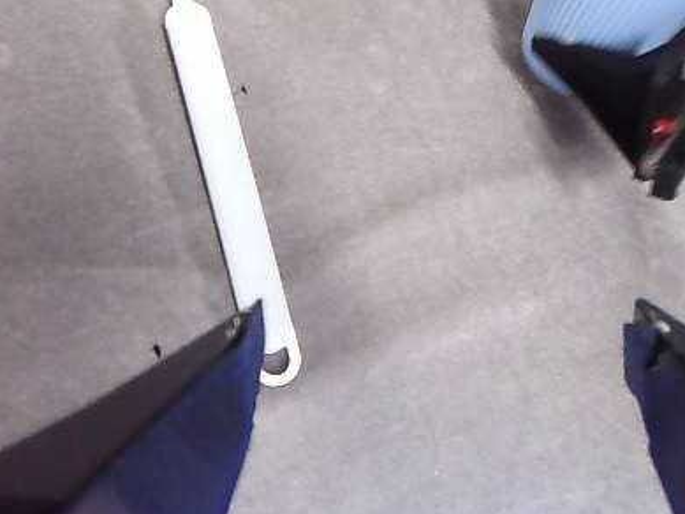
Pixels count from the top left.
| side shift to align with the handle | left 0.091 m |
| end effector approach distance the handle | 0.193 m |
